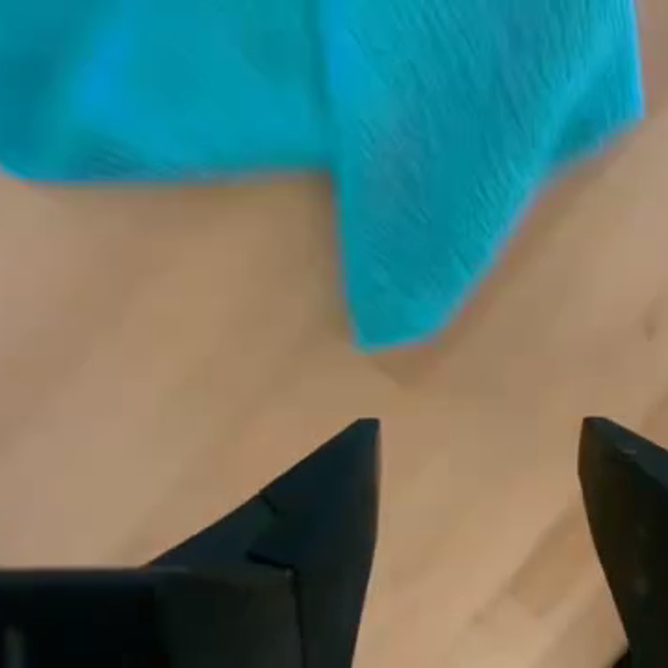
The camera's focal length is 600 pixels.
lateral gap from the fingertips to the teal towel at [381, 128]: 24 mm to the left
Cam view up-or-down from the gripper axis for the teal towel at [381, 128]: up
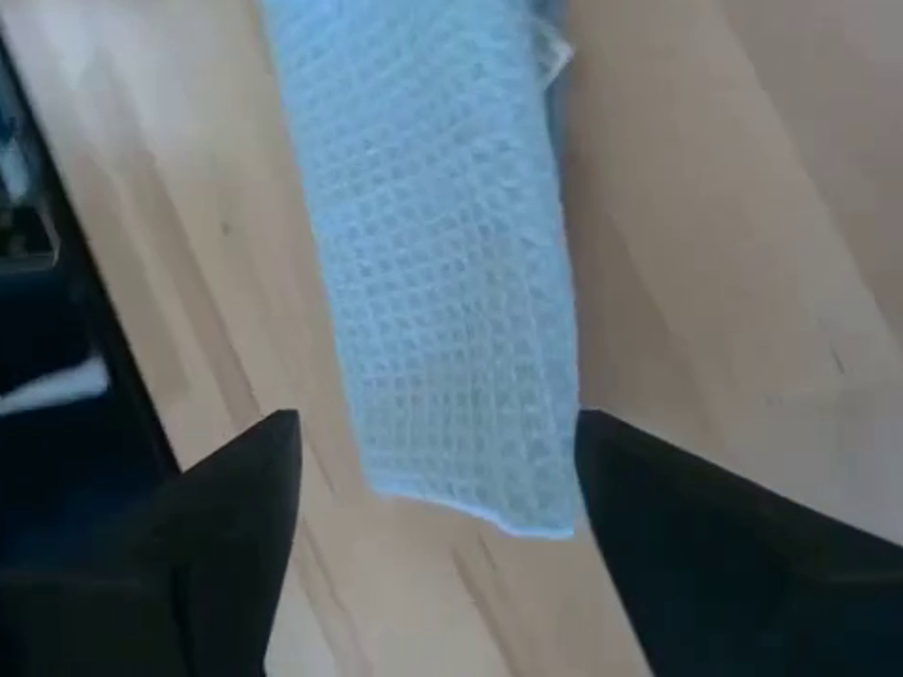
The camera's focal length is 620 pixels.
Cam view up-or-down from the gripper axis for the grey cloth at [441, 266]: up
